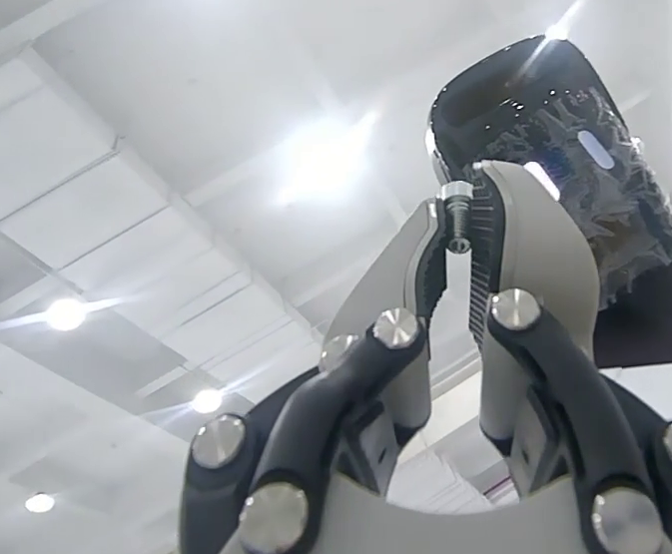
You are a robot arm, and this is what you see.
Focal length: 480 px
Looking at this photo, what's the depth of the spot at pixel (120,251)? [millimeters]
4120 mm

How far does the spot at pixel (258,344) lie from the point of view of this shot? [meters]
4.727 m

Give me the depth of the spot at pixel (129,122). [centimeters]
361.5 cm

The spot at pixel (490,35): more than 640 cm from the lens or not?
no

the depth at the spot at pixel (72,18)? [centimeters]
322.7 cm

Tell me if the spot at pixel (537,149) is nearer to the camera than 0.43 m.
yes

